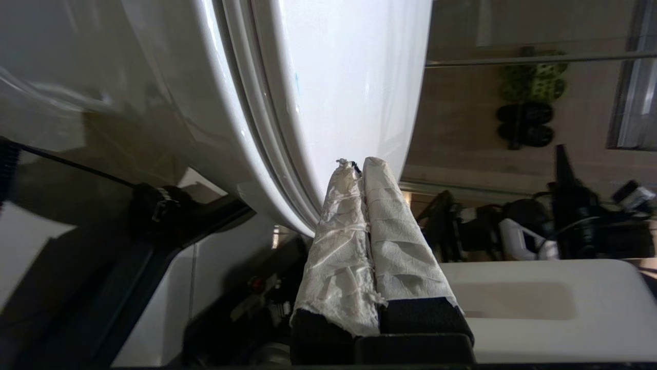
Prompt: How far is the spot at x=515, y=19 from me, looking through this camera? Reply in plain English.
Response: Along the camera's viewing axis, the spot at x=515, y=19 is 138.1 centimetres out.

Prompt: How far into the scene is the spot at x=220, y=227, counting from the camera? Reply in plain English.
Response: Measured from the camera, the spot at x=220, y=227 is 43.3 centimetres away.

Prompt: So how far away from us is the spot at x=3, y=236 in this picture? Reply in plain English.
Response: Judging by eye, the spot at x=3, y=236 is 44.8 centimetres from the camera.

